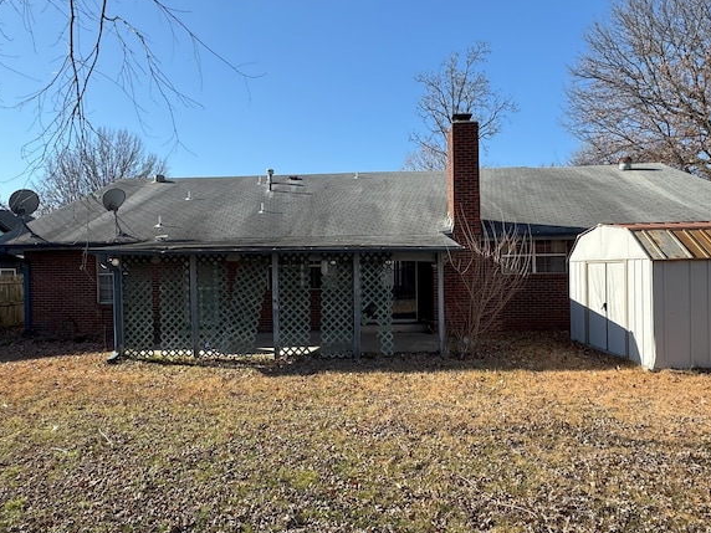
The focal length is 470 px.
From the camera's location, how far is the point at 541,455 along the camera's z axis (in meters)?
4.32

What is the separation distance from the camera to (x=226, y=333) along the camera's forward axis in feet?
30.8

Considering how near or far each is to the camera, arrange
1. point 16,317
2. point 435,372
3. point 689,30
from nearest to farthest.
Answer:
1. point 435,372
2. point 16,317
3. point 689,30

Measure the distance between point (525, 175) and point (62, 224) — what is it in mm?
13975

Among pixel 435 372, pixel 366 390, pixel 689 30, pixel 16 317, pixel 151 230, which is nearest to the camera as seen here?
pixel 366 390

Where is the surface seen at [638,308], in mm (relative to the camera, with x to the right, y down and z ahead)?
(4825, 721, 8095)

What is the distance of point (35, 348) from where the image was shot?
10.8m

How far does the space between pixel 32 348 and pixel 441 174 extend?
12673 millimetres

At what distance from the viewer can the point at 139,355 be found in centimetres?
955

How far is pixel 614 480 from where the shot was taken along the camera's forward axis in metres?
3.81

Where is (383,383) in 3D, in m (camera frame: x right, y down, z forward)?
(0.43, 1.82, 7.35)

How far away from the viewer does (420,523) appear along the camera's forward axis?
319 centimetres

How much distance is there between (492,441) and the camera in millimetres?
4687

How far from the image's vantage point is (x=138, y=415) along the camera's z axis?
580 cm

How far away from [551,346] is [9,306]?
15.4m

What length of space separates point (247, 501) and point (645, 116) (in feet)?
82.1

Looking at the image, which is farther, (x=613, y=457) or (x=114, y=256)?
(x=114, y=256)

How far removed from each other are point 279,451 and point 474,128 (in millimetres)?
9193

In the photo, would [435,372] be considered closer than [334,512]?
No

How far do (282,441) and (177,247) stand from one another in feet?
18.5

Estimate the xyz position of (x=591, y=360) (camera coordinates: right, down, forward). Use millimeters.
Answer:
(4373, 1754, 8793)

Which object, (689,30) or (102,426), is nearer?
(102,426)

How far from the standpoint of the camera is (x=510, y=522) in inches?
125
